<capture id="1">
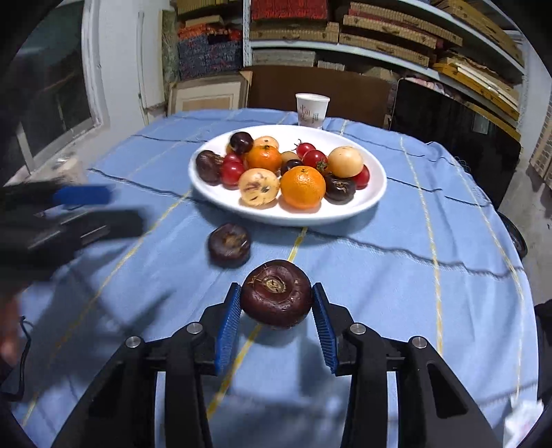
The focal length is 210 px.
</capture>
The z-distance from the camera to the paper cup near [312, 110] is 37.9 centimetres.
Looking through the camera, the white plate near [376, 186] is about 23.2 centimetres away.
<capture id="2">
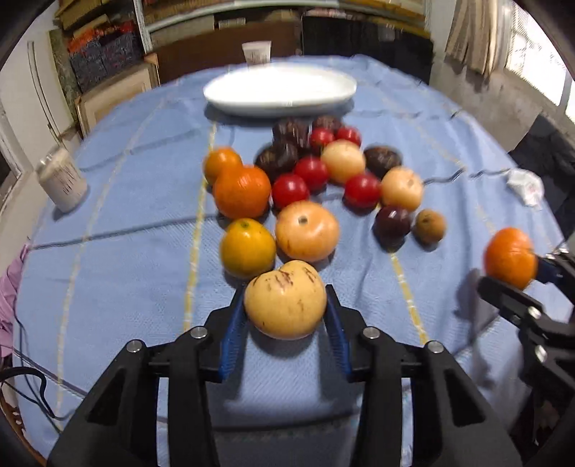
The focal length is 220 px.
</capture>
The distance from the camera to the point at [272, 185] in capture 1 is 20.8 centimetres.
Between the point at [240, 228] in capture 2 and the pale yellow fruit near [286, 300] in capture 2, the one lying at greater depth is the point at [240, 228] in capture 2.
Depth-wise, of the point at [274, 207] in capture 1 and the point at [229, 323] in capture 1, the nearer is the point at [229, 323] in capture 1.
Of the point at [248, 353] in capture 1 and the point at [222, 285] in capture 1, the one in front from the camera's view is the point at [248, 353] in capture 1.
